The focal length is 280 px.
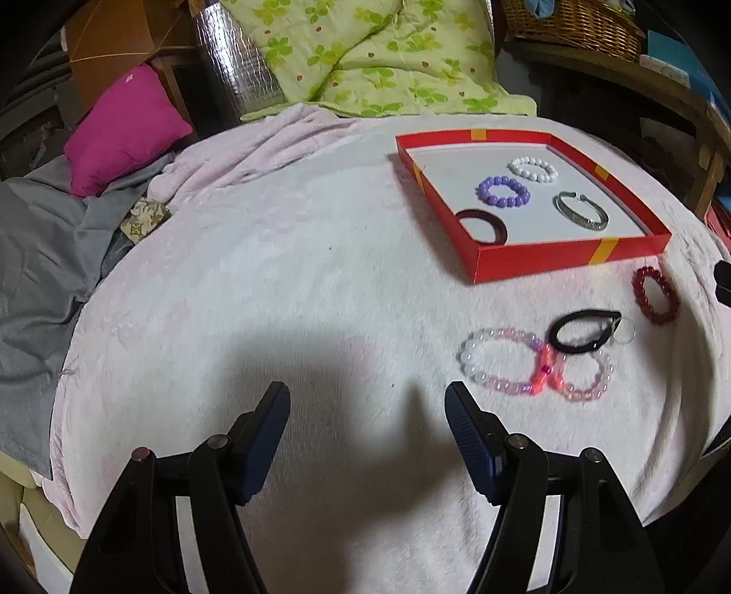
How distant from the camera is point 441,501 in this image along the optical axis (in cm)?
11.6

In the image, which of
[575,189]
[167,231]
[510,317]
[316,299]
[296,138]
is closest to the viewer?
[510,317]

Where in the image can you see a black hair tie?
[583,331]

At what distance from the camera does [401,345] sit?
0.569 ft

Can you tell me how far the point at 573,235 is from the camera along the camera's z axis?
0.646 ft

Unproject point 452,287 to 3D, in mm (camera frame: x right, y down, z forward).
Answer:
(63, -19, 194)

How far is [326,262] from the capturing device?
234 mm

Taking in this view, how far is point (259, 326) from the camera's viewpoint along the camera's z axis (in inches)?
7.99

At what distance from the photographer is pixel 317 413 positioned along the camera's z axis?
0.510ft

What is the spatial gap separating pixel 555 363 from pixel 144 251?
560 mm

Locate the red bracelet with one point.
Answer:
(654,296)

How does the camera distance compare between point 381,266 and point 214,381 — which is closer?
point 214,381

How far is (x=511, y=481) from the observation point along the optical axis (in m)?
0.062

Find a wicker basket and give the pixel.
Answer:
(570,23)

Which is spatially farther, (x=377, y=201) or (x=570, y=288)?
(x=377, y=201)

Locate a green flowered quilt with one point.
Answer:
(375, 55)

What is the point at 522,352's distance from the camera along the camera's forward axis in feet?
0.503

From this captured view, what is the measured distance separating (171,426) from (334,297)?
163 millimetres

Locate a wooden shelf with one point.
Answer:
[640, 77]

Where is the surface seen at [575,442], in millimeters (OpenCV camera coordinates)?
(121, 74, 115)

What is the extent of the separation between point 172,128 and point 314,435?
0.786 metres

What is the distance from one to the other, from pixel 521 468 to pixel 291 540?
126mm

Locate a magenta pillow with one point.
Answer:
(123,128)
